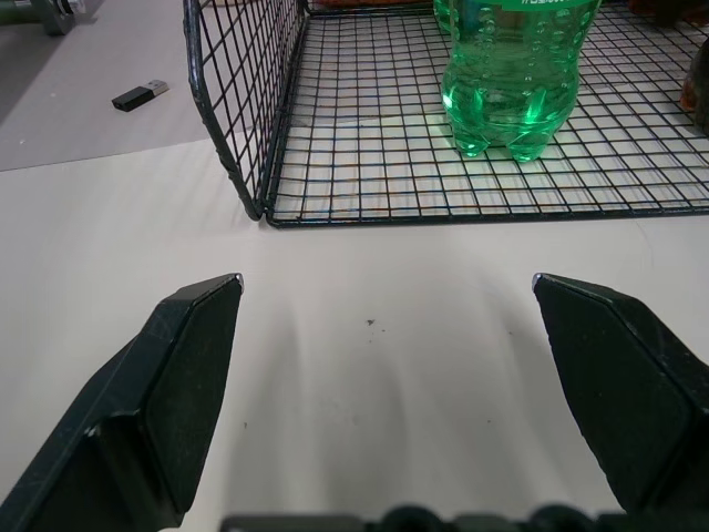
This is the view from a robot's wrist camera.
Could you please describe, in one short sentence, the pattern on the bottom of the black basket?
It has a grid pattern made of crossing black wires.
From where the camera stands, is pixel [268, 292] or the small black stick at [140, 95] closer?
Pixel [268, 292].
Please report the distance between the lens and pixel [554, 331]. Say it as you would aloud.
Four inches.
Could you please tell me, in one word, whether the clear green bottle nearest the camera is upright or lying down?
Upright
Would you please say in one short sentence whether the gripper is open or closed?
The gripper is open.
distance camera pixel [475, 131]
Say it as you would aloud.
Eight inches.
